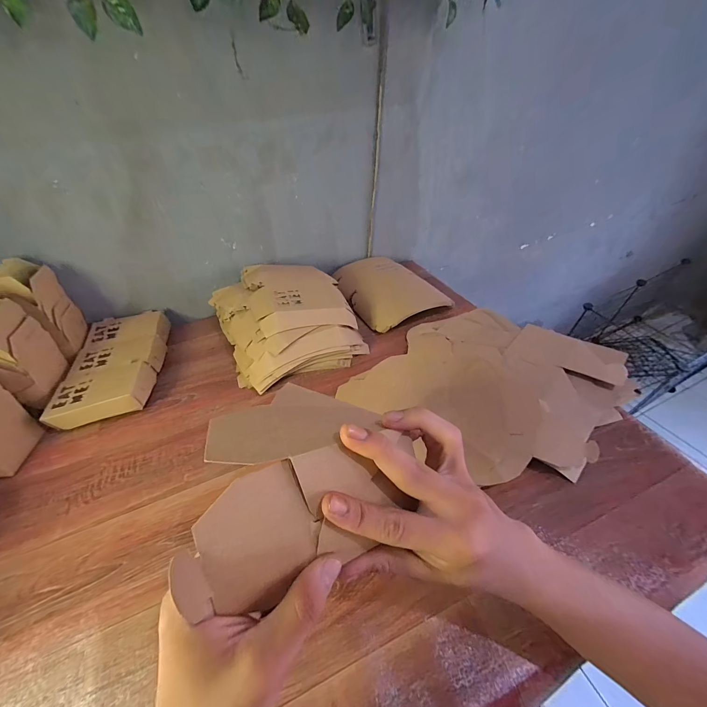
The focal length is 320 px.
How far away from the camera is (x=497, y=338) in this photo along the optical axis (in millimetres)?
589

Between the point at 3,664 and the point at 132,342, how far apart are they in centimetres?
48.2

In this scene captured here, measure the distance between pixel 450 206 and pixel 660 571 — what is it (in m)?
0.87

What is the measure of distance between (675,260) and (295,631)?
2134 millimetres

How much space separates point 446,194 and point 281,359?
67.0 centimetres

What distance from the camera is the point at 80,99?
52.6 cm

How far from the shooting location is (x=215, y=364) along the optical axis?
0.66 m

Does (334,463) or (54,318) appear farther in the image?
(54,318)

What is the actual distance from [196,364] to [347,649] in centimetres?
55.6

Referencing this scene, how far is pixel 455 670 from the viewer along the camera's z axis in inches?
11.53

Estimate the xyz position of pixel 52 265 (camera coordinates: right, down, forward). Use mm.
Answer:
(-605, -178, 633)

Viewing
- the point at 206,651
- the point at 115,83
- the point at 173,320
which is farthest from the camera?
the point at 173,320

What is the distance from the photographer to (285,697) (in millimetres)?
292

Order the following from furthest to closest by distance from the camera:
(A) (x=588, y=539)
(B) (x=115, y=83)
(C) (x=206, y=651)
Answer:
(B) (x=115, y=83) → (A) (x=588, y=539) → (C) (x=206, y=651)

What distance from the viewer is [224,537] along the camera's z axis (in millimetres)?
162

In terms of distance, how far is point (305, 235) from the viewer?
79.0cm

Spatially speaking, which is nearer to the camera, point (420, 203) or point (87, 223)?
point (87, 223)

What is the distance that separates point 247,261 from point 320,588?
28.79 inches

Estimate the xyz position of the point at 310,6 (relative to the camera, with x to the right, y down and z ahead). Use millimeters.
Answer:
(-76, -608, 552)

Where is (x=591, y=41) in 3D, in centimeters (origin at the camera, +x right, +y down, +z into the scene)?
(62.9, -82.6, 83.3)

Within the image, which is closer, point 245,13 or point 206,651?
point 206,651

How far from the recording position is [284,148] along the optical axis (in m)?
0.68

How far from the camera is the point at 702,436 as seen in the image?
1.41 meters
